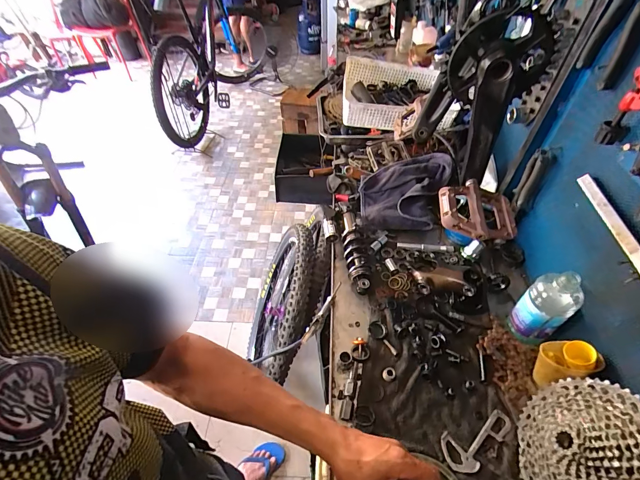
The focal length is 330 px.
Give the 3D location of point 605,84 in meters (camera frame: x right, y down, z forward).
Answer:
(0.445, -0.243, 0.513)

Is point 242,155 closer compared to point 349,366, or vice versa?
point 349,366

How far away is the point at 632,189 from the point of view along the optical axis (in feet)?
1.499

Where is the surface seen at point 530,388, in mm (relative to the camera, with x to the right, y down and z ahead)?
(362, 255, 566)

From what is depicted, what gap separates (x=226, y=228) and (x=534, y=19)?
1808 mm

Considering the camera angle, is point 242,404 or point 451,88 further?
point 451,88

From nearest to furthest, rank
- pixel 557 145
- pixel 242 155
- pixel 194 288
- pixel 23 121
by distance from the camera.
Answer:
pixel 557 145, pixel 23 121, pixel 194 288, pixel 242 155

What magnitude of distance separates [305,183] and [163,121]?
5.399 feet

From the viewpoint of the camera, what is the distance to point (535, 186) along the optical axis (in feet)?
2.214

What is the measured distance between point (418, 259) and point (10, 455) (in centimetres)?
70.3

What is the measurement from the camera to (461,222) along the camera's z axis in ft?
1.551

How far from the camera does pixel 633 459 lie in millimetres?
387

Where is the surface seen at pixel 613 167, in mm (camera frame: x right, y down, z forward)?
(443, -110, 498)

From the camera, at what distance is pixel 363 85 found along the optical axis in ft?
3.430

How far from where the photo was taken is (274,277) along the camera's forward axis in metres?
1.506

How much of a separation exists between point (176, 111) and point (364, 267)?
2259 mm

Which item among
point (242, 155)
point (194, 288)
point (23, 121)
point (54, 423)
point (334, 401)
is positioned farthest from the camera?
point (242, 155)

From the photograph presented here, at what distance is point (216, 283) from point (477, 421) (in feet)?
4.780

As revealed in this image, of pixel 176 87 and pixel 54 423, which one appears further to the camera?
pixel 176 87

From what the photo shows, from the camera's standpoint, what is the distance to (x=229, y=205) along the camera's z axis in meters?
2.123

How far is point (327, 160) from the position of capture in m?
1.335

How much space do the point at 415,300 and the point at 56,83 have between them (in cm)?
133.7

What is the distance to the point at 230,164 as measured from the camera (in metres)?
2.410
